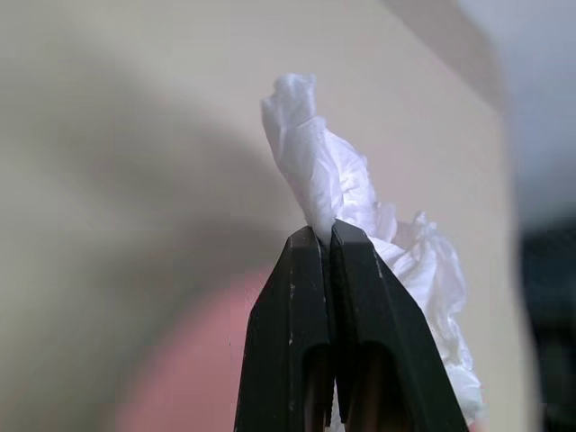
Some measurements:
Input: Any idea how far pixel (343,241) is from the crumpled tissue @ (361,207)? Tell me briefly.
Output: approx 5.3 cm
